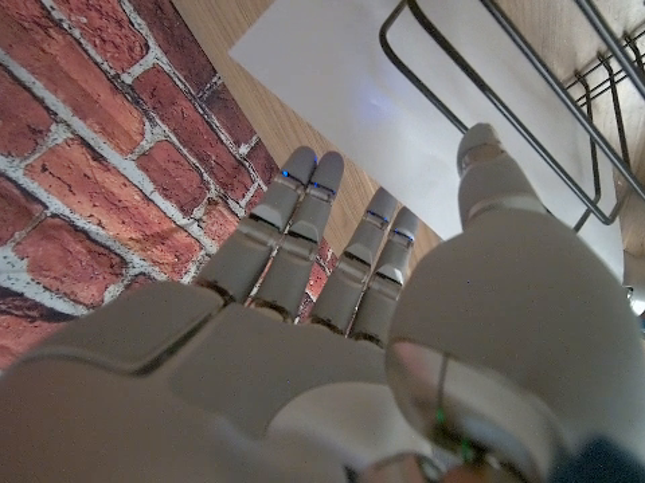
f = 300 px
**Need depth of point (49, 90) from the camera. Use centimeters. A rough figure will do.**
It's roughly 33 centimeters from the lens.

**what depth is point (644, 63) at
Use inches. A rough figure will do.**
The camera is 9 inches from point (644, 63).

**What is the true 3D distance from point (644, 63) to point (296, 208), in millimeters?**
About 325 millimeters.

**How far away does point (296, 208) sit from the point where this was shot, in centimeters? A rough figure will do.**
Approximately 13 centimeters.

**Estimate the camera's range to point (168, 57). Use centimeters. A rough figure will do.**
42 centimeters or so.

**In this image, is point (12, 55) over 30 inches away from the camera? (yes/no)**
No.

